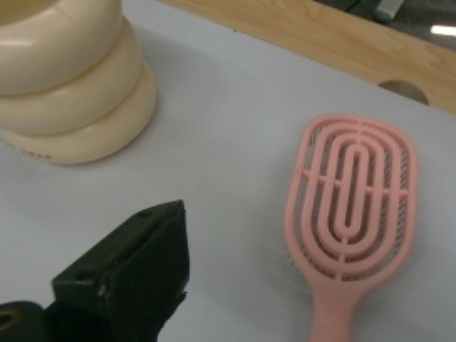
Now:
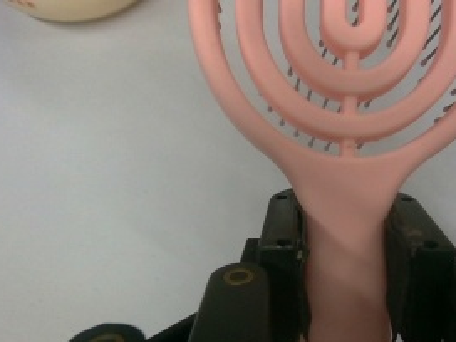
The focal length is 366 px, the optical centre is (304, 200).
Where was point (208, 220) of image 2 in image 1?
[195, 315]
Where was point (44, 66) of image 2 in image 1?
[54, 200]
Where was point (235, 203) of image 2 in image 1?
[216, 298]
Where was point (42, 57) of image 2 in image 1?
[53, 193]
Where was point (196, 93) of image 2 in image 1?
hidden
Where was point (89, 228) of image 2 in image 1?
hidden
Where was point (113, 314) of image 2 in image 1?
out of view
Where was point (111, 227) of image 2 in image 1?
hidden
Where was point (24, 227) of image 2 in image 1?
hidden
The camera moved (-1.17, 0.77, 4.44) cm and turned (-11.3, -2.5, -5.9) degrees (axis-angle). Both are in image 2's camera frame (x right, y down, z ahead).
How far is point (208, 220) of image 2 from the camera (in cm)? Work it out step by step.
Same point in image 1: (195, 315)
Lens distortion: small
With the camera's turn undone = (195, 315) rotated by (11.3, 2.5, 5.9) degrees = (209, 228)
Disparity in y = 228 - 220 = 8 px, too small to triangulate
Depth by eye ≈ 17.0 cm
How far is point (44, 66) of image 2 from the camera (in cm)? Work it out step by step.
Same point in image 1: (54, 200)
Lens distortion: small
With the camera's turn undone = (54, 200) rotated by (11.3, 2.5, 5.9) degrees = (76, 103)
Disparity in y = 103 - 66 = 37 px
Pixels from centre = 103 - 200 = -97 px
Depth = (focal length × move down - pixels from centre × move ahead) / disparity = (366 × 0.77 - (-97) × 4.44) / 37 = (281.82 - (-430.68)) / 37 = 712.5 / 37 = 19.3 cm
